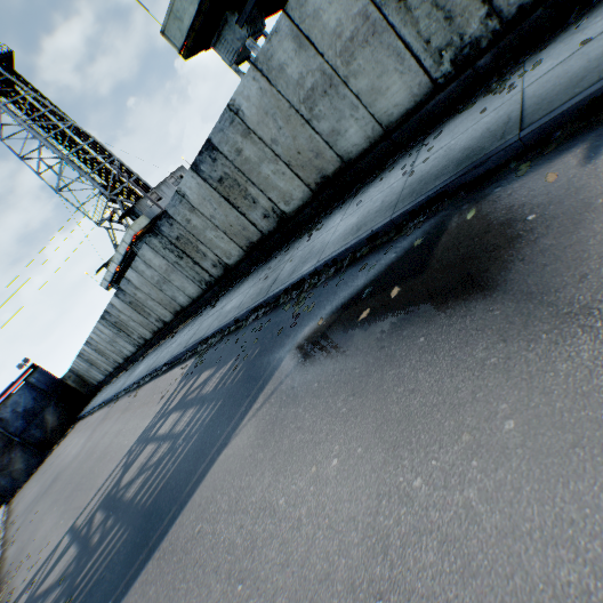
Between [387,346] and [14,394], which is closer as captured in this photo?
[387,346]

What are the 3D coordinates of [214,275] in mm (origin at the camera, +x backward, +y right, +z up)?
(-13743, -3288, 974)

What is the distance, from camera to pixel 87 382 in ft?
117

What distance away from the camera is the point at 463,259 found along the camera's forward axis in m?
3.59

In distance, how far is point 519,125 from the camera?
4.20 metres

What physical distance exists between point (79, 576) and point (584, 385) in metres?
7.43

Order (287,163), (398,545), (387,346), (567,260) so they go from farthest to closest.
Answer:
(287,163)
(387,346)
(567,260)
(398,545)

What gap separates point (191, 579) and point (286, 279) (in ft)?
17.8

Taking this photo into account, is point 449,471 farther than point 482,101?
No

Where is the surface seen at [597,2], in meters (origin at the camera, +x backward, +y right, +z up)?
(-4.90, 4.04, 4.07)

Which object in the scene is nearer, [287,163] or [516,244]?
[516,244]

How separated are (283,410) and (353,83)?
6271mm

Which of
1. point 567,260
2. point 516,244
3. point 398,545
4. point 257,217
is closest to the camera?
point 398,545

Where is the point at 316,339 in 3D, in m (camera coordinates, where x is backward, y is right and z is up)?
(-4.99, 0.21, -0.52)

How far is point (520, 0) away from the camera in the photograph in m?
5.33

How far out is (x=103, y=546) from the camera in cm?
591

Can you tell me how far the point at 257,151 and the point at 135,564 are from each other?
8.34 metres

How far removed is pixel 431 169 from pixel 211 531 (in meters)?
5.49

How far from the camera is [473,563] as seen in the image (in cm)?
178

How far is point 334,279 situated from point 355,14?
4601 mm

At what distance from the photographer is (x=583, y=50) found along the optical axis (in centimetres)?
424

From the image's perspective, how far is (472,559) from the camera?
180 centimetres

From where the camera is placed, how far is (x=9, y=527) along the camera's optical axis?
1760 cm
